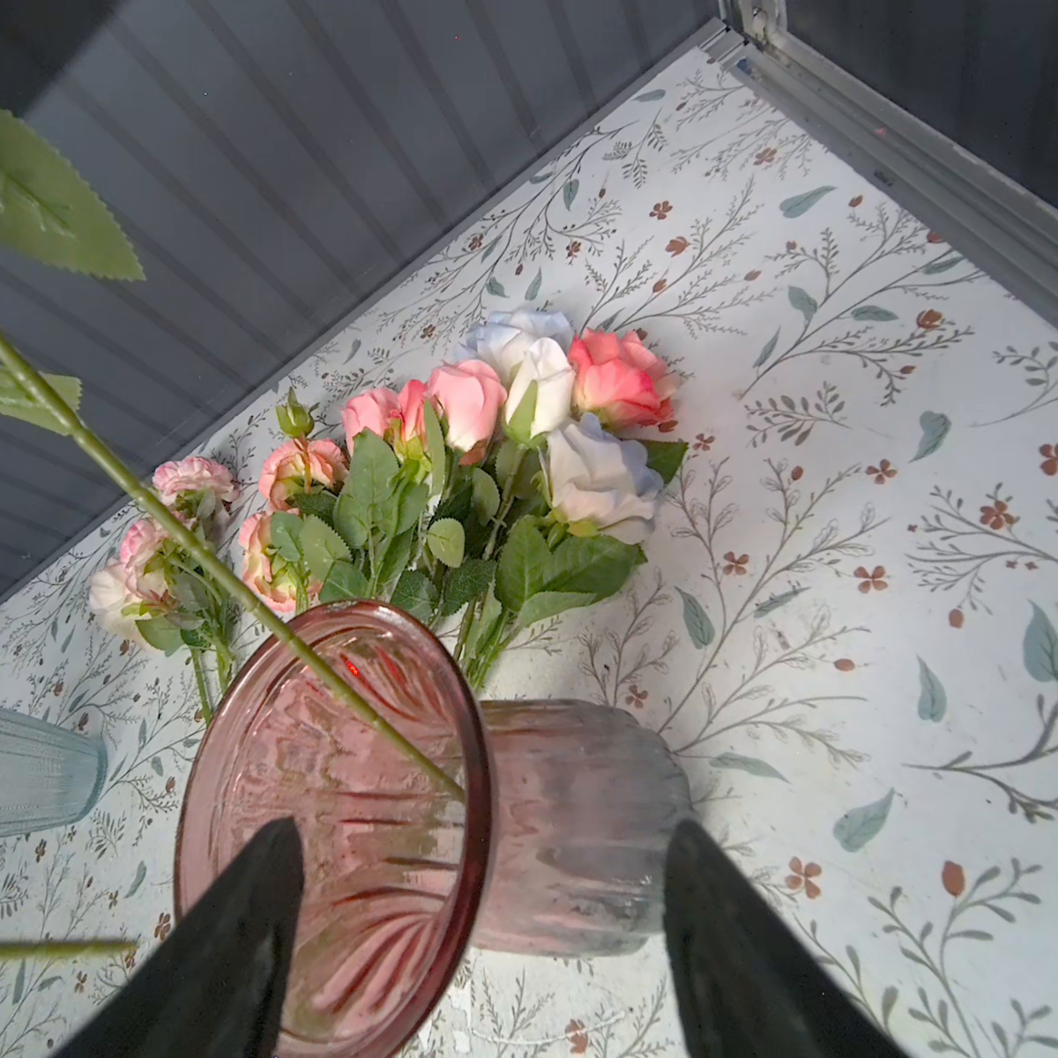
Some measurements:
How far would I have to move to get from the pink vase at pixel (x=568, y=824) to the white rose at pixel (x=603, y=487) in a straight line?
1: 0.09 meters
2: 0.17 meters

2: 0.17 meters

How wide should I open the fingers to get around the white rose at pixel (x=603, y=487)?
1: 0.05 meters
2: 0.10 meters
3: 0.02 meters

1: 0.05 meters

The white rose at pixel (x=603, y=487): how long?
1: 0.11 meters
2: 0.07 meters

2: 0.07 meters

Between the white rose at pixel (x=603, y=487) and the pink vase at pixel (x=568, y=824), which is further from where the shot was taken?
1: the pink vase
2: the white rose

2: the white rose

